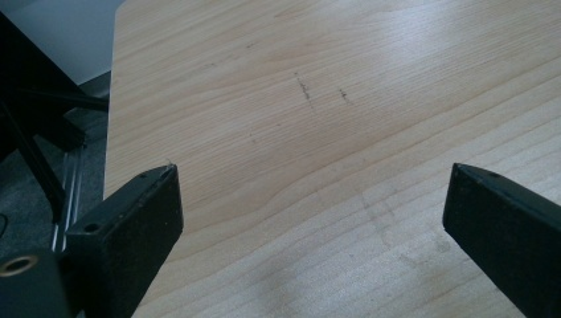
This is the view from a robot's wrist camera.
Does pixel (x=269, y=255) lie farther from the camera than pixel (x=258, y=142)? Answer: no
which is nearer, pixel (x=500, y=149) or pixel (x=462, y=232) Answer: pixel (x=462, y=232)
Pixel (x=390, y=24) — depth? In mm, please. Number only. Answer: 207
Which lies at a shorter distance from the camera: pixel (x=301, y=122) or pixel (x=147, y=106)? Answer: pixel (x=301, y=122)
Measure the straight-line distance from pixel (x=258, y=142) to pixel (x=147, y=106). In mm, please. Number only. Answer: 109
